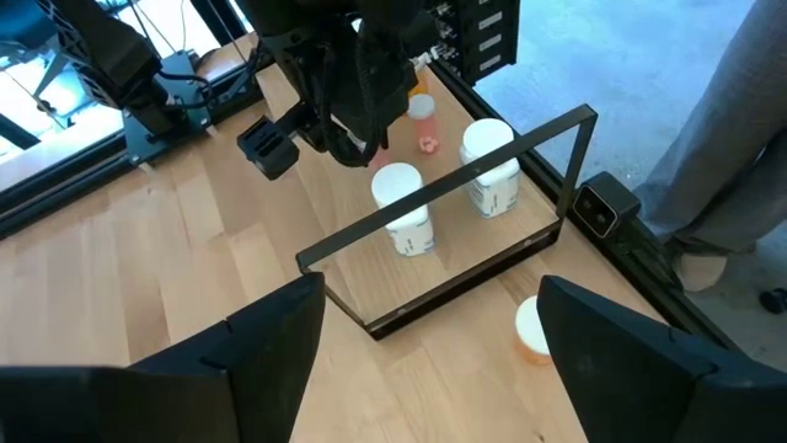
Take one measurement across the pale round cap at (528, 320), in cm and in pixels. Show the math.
Real size ≈ 3.7 cm
Edges: (524, 302), (535, 352)
Size in pixels = √((535 - 524)² + (352 - 302)²) = 51 px
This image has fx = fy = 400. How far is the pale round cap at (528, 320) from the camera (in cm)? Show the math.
Distance = focal length × real size / size in pixels = 400 × 3.7 / 51 = 29.0 cm
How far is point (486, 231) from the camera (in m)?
0.36
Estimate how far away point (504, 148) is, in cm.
24.0
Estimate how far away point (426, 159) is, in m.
0.42
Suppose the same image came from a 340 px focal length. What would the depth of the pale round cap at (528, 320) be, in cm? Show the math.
Distance = focal length × real size / size in pixels = 340 × 3.7 / 51 = 24.7 cm
